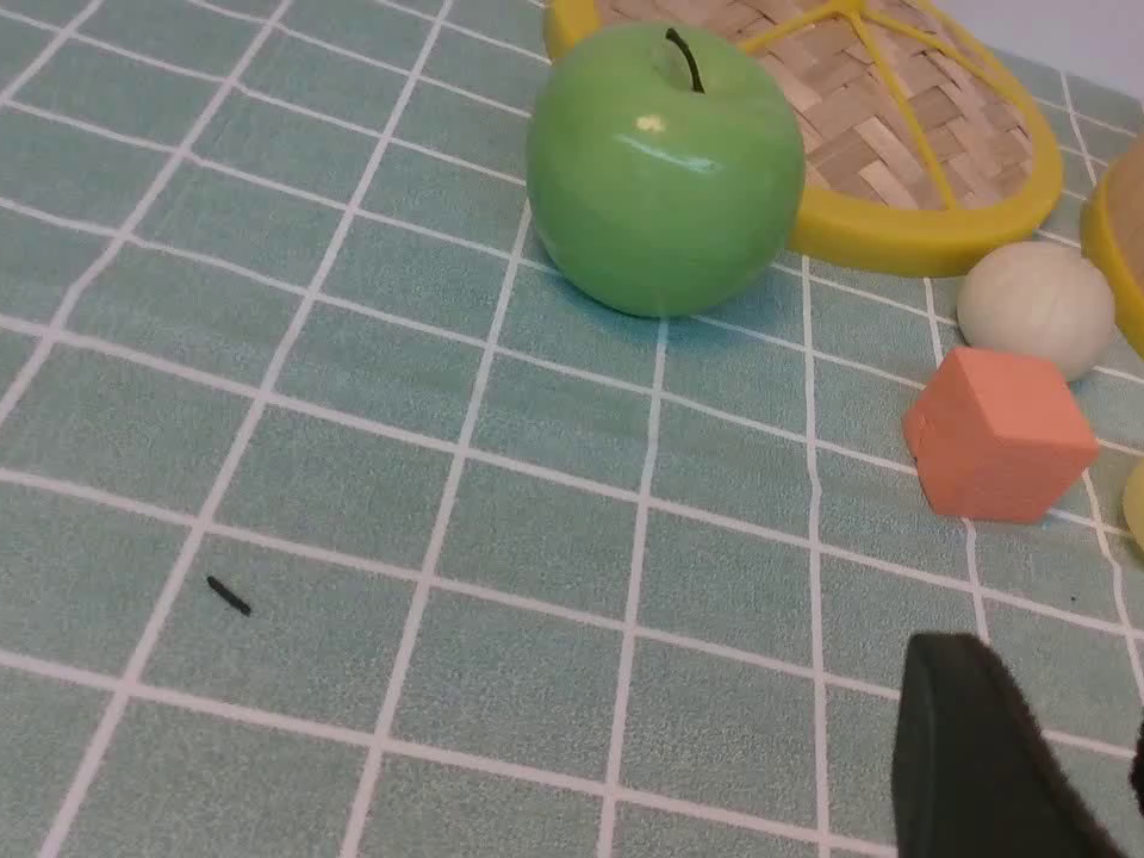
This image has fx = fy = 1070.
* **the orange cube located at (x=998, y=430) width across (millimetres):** 55
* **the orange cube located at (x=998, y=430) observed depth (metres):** 0.295
